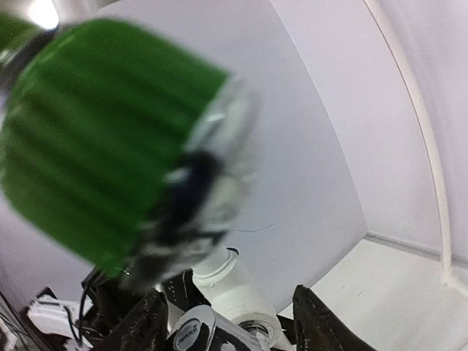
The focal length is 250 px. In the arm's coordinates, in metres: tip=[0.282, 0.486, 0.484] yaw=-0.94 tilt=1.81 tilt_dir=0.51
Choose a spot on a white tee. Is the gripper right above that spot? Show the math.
White tee: pixel (234, 289)
Where the gripper would land: below the image
Offset right in the image ≈ -0.011 m
Offset up in the image ≈ 0.041 m
Image right, in the arm's axes = (cos(yaw), sin(yaw)) = (cos(-0.94), sin(-0.94)) = (0.590, -0.808)
Image up, in the arm's axes = (-sin(yaw), cos(yaw)) = (0.808, 0.590)
Move = offset right * image right + offset up * image up = -0.011 * (0.590, -0.808) + 0.041 * (0.808, 0.590) = (0.027, 0.033) m
New position = tip + move = (0.282, 0.486) + (0.027, 0.033) = (0.309, 0.519) m
Distance to move = sqrt(0.027^2 + 0.033^2) = 0.043 m
Lined up (within 0.02 m)? 0.043 >= 0.02, so no
